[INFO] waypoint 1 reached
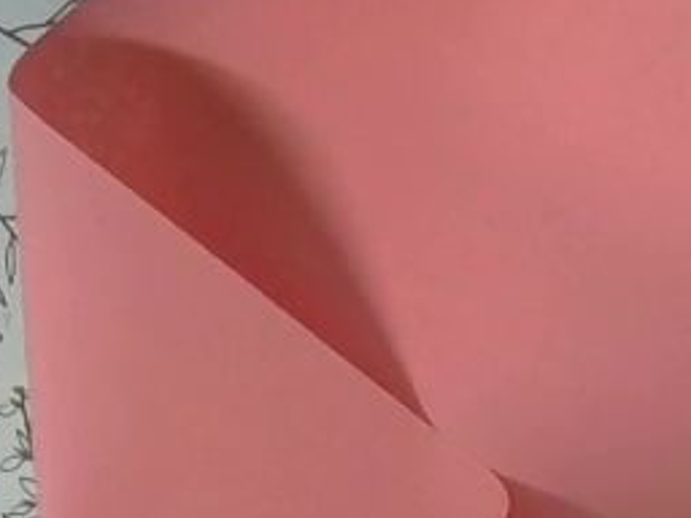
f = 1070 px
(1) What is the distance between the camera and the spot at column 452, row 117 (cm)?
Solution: 10.6cm
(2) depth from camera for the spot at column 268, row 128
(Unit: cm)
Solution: 11.6cm
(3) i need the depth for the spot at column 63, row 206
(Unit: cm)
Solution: 12.6cm
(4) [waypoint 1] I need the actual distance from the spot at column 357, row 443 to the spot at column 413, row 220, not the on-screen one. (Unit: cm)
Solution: 2.3cm
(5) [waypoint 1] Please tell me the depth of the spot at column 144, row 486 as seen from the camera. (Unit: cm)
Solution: 11.5cm
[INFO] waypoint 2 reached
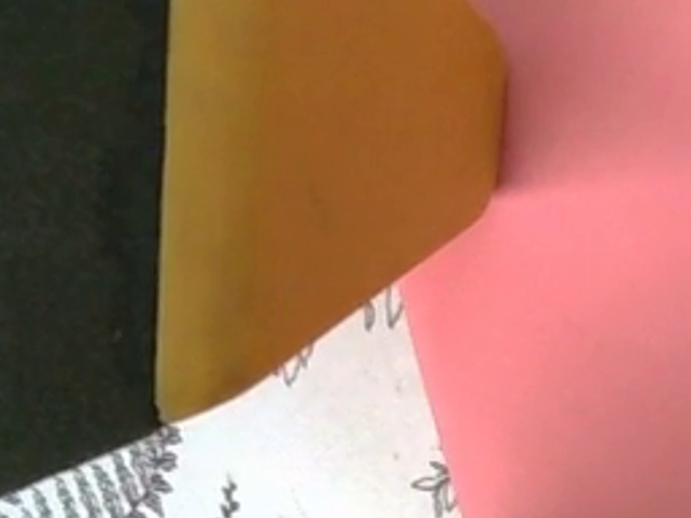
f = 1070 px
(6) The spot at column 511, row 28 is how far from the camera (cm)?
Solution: 8.8cm
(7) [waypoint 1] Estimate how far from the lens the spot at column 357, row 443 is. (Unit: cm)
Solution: 10.5cm
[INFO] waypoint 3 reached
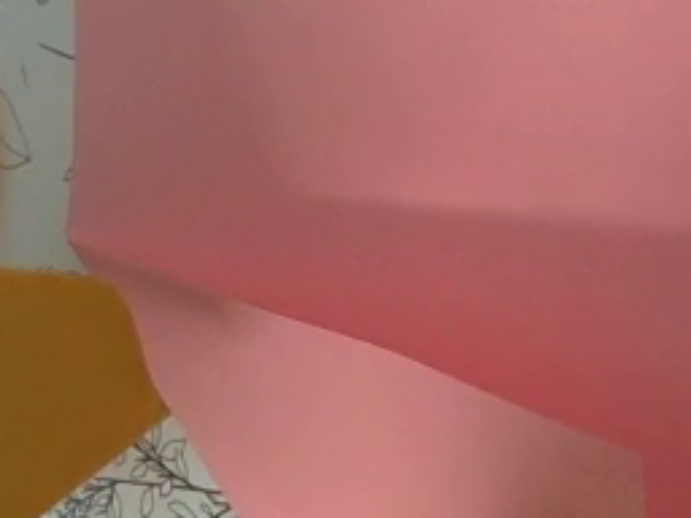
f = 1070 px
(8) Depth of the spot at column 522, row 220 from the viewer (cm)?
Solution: 11.0cm
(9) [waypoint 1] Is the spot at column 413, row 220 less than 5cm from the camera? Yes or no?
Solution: no
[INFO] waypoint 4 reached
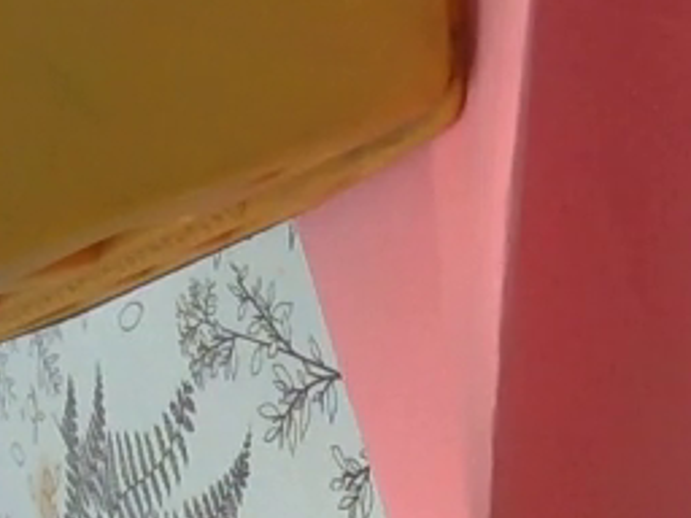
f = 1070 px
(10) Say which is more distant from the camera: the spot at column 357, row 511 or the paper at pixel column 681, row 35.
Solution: the spot at column 357, row 511
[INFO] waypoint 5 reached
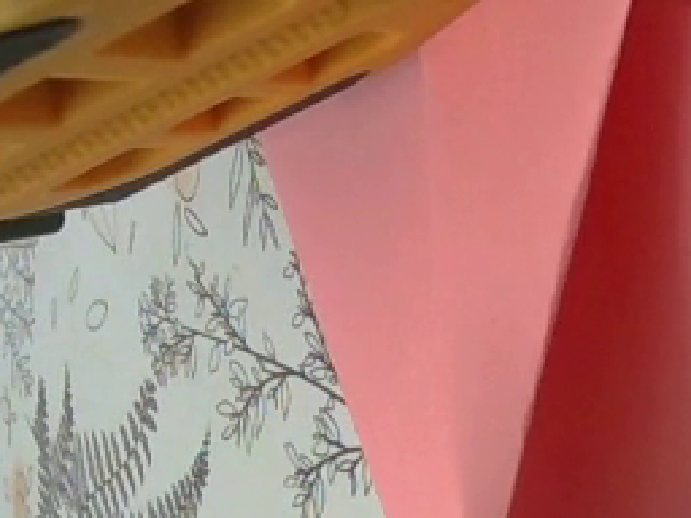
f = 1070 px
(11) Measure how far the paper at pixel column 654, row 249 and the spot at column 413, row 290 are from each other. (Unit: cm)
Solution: 3.3cm
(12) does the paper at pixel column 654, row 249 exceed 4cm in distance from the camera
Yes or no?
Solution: yes
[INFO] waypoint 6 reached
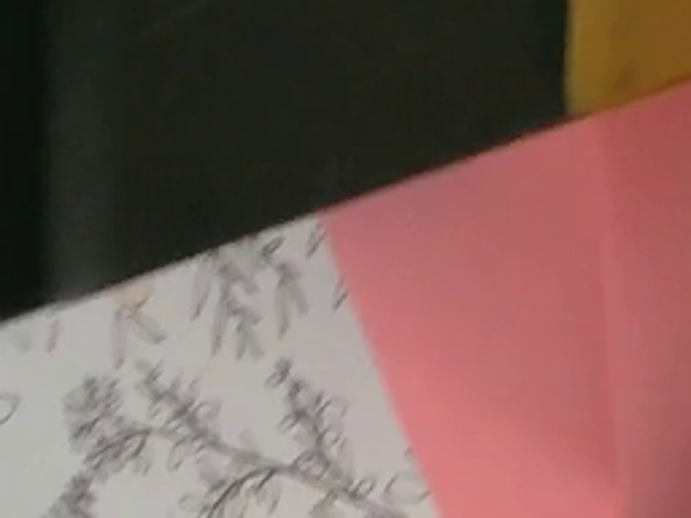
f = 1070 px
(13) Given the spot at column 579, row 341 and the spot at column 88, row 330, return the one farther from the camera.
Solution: the spot at column 88, row 330
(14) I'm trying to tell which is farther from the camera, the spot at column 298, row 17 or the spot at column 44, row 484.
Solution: the spot at column 44, row 484
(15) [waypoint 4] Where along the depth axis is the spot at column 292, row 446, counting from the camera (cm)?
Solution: 15.2cm
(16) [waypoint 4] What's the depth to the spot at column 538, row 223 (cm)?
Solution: 8.1cm
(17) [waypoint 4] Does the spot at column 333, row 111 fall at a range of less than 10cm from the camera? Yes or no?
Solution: yes
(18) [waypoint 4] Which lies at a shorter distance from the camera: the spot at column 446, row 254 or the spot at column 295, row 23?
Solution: the spot at column 295, row 23
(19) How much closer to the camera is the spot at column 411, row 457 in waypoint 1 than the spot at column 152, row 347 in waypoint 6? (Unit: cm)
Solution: 7.1cm
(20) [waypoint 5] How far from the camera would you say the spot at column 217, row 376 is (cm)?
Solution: 15.9cm
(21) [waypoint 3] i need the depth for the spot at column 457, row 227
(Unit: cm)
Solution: 11.5cm
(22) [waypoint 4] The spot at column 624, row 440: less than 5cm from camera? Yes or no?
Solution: no
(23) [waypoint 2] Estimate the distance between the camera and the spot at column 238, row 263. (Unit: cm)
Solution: 6.1cm
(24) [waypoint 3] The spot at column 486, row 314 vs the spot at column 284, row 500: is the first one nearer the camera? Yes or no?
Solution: yes
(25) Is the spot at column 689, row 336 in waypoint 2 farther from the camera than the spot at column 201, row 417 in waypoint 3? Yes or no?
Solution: no
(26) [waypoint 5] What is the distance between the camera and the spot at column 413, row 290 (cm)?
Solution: 11.0cm
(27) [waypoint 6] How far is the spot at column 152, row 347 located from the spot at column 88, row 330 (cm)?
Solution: 1.8cm
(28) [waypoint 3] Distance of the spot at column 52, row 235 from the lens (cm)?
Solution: 17.4cm
